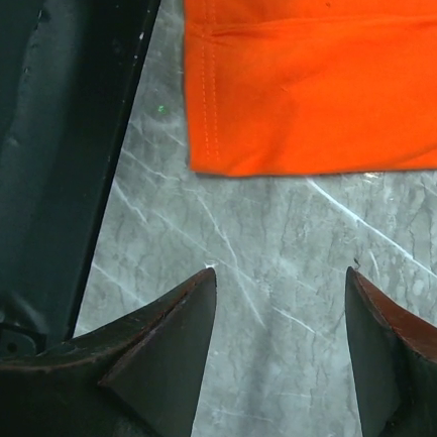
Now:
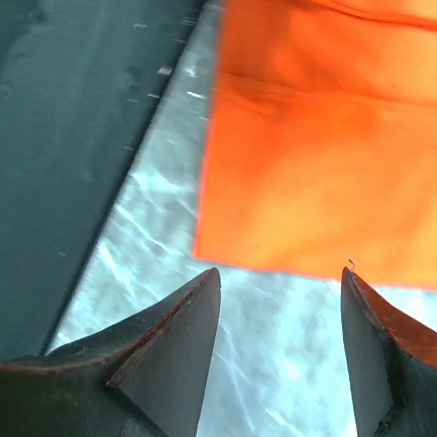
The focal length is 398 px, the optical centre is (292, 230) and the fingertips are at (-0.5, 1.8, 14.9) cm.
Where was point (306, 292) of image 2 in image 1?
[287, 193]
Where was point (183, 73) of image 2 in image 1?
[158, 34]
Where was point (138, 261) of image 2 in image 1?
[145, 191]
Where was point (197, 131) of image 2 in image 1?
[174, 78]
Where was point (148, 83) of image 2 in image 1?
[133, 48]
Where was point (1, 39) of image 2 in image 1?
[20, 37]
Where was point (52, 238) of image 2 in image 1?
[77, 184]
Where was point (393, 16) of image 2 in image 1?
out of view
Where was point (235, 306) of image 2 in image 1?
[229, 216]
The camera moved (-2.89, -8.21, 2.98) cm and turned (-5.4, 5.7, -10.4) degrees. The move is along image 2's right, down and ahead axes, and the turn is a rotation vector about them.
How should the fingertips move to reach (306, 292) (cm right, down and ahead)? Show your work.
Match in image 1: (287, 193)
Lens distortion: small
With the camera's turn undone = (287, 193) rotated by (5.4, -5.7, 10.4) degrees = (257, 151)
Disparity in y = 151 - 292 = -141 px
Pixels from centre = 151 - 230 = -79 px
Depth = (focal length * move down - pixels from centre * move ahead) / disparity = (398 * (-8.21) - (-79) * 2.98) / (-141) = (-3267.58 - (-235.42)) / (-141) = -3032.16 / (-141) = 21.5 cm
Right of the camera = (x - centre x) * depth / focal length = (306 - 292) * 21.5 / 398 = 0.8 cm
Down from the camera = (y - centre y) * depth / focal length = (292 - 230) * 21.5 / 398 = 3.3 cm
From the fingertips = (right, down, depth) - fingertips = (0.8, 3.3, 21.5) - (-0.5, 1.8, 14.9) = (1.3, 1.5, 6.6) cm
If I closed now, would that point be between the fingertips? no
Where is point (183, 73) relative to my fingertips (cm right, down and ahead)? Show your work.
Match in image 1: (158, 34)
Lens distortion: small
With the camera's turn undone = (158, 34) rotated by (5.4, -5.7, 10.4) degrees = (149, -51)
Disparity in y = -51 - 73 = -124 px
Pixels from centre = -51 - 230 = -281 px
Depth = (focal length * move down - pixels from centre * move ahead) / disparity = (398 * (-8.21) - (-281) * 2.98) / (-124) = (-3267.58 - (-837.38)) / (-124) = -2430.2 / (-124) = 19.6 cm
Right of the camera = (x - centre x) * depth / focal length = (183 - 292) * 19.6 / 398 = -5.4 cm
Down from the camera = (y - centre y) * depth / focal length = (73 - 230) * 19.6 / 398 = -7.7 cm
From the fingertips = (right, down, depth) - fingertips = (-5.4, -7.7, 19.6) - (-0.5, 1.8, 14.9) = (-4.9, -9.5, 4.7) cm
If I closed now, would that point be between the fingertips? no
